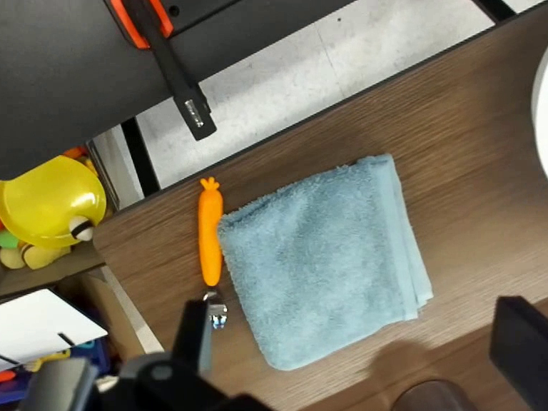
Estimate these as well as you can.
breadth of the folded blue-grey cloth (mm) = 164
the fork depth (from camera) (mm) = 438
Distance (the folded blue-grey cloth located at [320, 265], the fork located at [210, 236]) (mm) = 98
